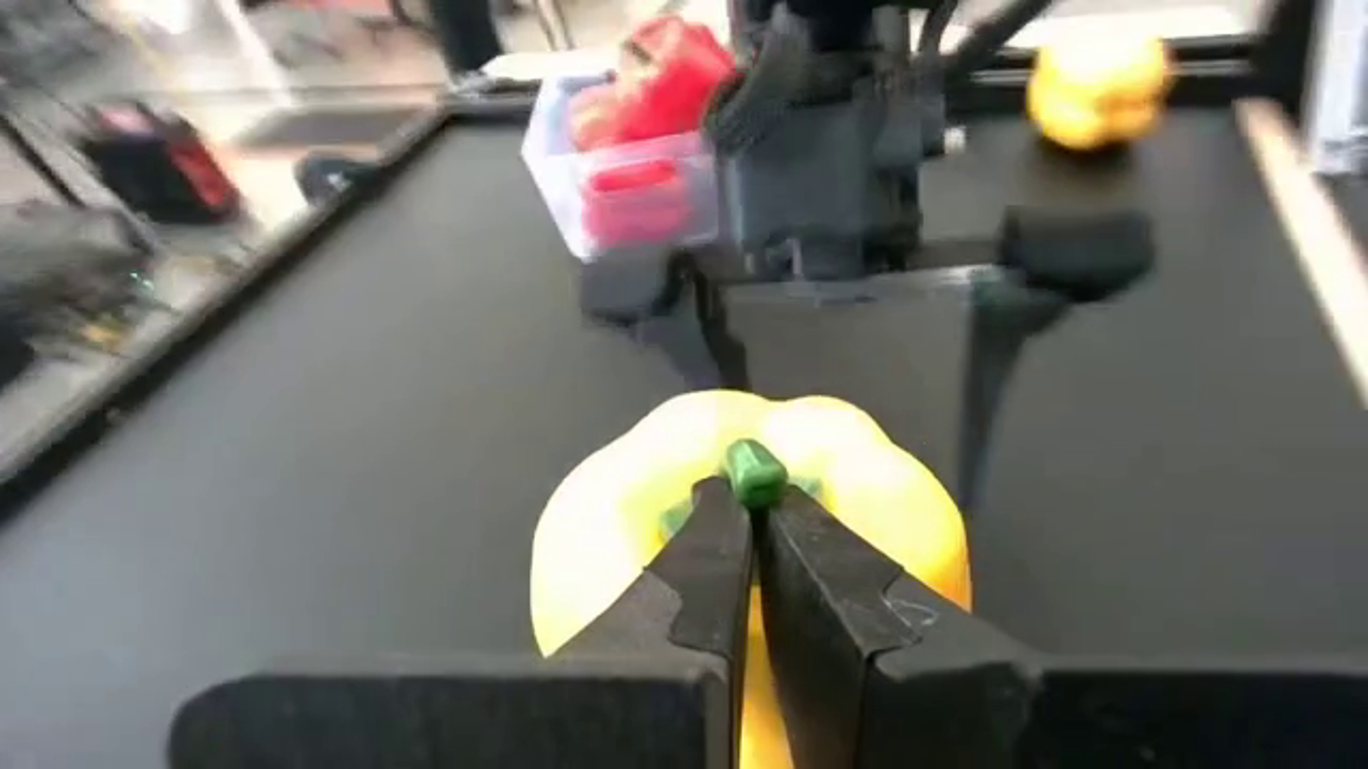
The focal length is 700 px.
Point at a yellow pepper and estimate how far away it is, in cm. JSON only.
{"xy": [1099, 77], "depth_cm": 44.7}
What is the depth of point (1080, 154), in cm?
48.7
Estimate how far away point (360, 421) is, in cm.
41.4
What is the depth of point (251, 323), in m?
0.519
